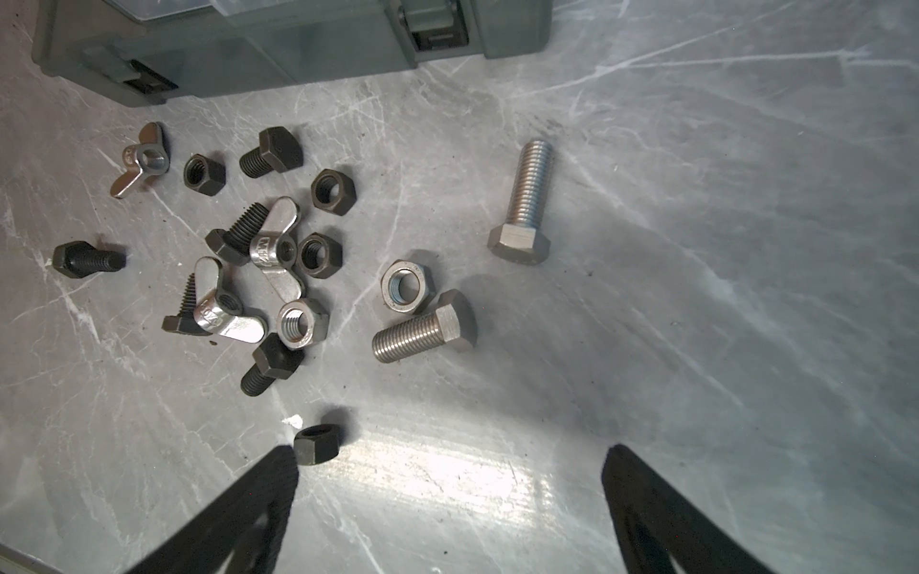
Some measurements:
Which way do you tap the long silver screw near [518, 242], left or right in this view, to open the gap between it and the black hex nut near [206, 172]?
Right.
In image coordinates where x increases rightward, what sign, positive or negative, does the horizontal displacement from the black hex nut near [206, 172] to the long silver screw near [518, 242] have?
Positive.
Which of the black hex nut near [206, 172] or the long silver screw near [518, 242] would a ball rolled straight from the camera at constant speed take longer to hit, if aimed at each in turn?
The black hex nut.
